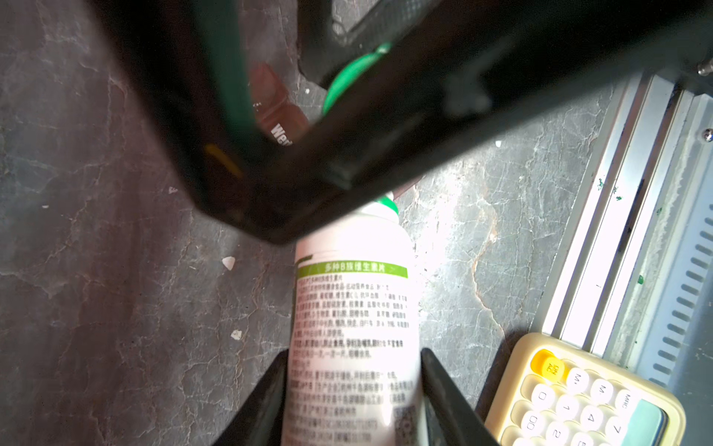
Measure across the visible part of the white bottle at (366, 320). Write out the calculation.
Physical size: about 4.2 cm
Opposite edges: (293, 320), (417, 320)
Size in pixels = 417 - 293 = 124 px
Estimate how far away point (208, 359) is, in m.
0.177
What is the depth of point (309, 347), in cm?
7.7
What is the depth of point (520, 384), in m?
0.178
